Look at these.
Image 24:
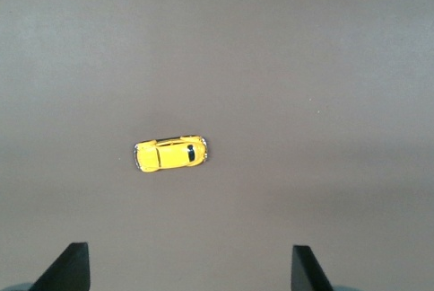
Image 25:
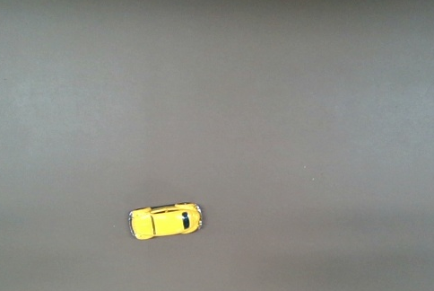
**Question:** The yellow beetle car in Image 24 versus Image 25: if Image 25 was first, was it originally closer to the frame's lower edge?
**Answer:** Yes

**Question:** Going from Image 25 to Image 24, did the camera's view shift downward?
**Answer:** Yes

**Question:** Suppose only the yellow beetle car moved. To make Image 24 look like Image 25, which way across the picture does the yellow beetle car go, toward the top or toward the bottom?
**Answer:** Toward the bottom

